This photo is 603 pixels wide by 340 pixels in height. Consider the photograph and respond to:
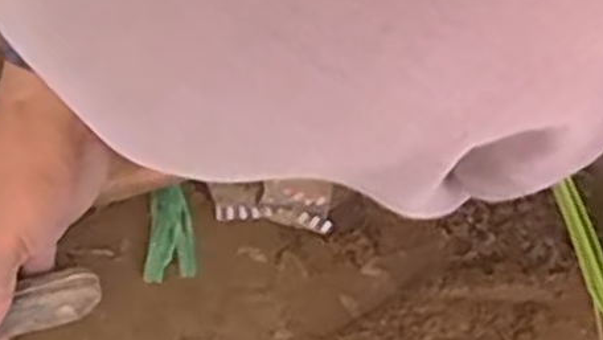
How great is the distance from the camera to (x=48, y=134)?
38.6 centimetres

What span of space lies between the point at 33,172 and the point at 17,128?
0.02m

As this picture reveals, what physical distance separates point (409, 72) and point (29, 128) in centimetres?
30.2

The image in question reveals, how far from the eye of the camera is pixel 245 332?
50.8cm

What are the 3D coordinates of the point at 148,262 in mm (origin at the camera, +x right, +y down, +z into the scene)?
(-87, 53, 508)

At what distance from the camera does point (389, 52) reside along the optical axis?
0.356 feet

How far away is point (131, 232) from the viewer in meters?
0.52

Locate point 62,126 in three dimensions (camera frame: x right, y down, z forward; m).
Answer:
(-0.105, -0.019, 0.390)

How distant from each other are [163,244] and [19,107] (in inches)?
6.07

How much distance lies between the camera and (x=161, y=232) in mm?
516

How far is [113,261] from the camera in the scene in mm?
516

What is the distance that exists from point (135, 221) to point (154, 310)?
0.05 m

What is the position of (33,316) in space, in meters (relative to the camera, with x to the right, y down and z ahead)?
(-0.136, 0.075, 0.445)

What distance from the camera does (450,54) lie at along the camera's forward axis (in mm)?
109

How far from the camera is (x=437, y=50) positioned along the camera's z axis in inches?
4.27

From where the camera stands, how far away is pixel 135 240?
523 millimetres
